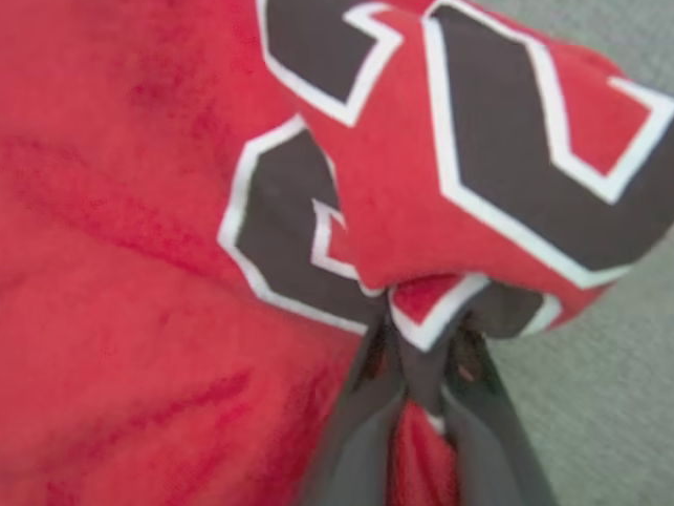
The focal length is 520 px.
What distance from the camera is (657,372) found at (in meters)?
0.123

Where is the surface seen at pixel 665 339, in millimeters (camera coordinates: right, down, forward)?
(87, 23, 124)

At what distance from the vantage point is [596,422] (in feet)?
0.397

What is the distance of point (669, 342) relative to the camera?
0.124 meters

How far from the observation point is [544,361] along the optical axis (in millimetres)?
123

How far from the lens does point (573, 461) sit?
120 millimetres

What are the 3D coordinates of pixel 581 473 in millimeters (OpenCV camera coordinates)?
(62, 56, 119)

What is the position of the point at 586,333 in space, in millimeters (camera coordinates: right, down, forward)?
(64, 20, 124)

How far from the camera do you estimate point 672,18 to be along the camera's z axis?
0.143 meters

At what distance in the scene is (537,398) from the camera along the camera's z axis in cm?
12.2

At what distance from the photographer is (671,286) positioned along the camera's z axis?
4.99 inches

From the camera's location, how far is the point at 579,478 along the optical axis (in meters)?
0.119
